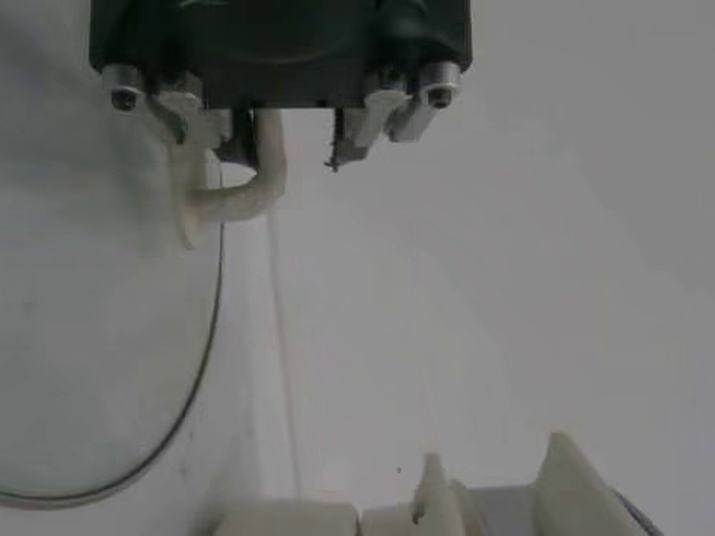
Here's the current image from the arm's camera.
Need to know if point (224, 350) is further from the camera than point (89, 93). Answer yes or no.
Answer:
yes
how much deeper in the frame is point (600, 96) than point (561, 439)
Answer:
Depth difference is 292mm.
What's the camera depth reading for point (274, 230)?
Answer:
537mm, roughly.
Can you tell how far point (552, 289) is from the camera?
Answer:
I'd say 550mm.
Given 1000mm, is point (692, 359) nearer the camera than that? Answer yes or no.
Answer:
yes
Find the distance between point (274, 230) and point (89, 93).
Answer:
About 354mm apart.
